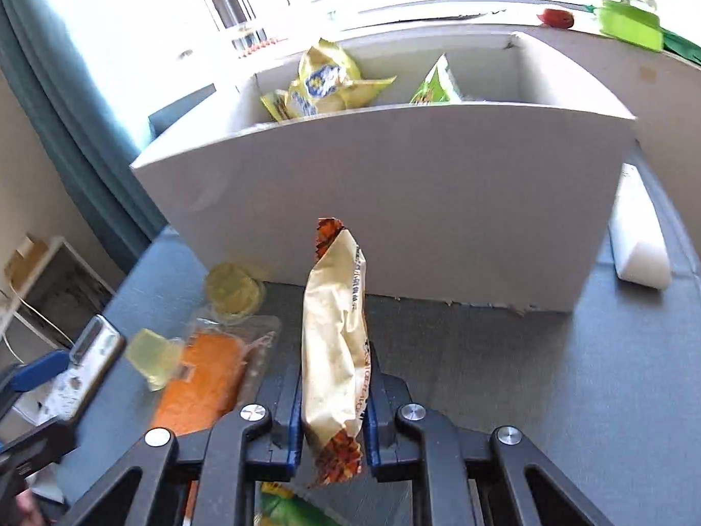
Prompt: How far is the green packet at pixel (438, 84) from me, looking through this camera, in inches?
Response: 6.9 inches

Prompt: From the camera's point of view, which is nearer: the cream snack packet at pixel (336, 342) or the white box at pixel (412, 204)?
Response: The cream snack packet

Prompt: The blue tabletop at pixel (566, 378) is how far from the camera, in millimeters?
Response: 125 millimeters

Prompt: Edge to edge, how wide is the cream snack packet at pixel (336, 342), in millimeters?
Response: 18 millimeters

